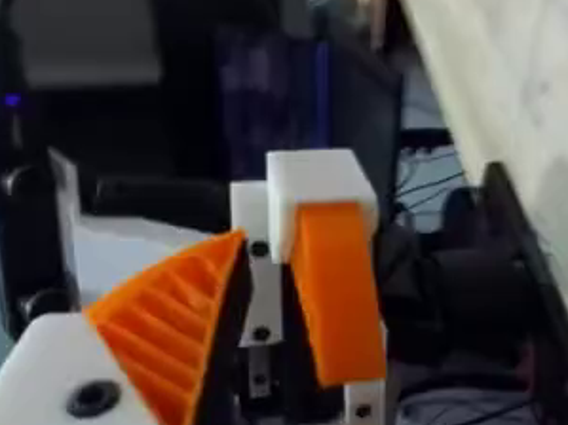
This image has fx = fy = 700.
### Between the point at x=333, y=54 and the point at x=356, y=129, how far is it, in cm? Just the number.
13.0

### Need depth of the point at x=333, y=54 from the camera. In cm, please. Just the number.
112.0

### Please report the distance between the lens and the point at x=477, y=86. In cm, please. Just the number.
54.8

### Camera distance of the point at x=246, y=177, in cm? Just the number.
141.0

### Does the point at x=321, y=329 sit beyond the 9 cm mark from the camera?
Yes.

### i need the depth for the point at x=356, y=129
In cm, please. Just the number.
110.3

